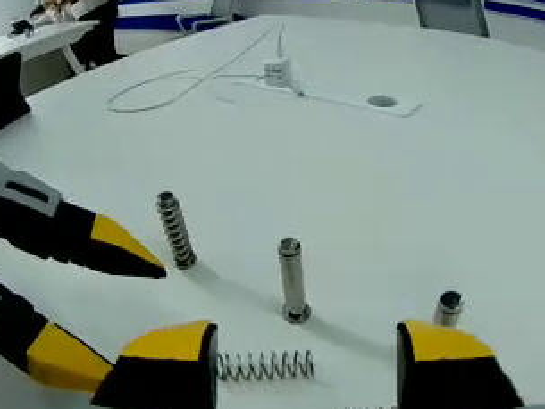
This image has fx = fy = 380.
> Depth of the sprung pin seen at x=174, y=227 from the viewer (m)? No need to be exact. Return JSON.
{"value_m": 0.25}
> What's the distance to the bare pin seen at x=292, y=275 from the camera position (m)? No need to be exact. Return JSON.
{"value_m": 0.20}
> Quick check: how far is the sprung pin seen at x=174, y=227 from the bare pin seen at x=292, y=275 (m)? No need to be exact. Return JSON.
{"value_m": 0.09}
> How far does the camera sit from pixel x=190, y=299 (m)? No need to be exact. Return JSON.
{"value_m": 0.24}
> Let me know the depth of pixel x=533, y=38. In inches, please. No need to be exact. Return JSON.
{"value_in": 60}
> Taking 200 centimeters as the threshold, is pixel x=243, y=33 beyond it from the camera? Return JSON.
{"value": false}
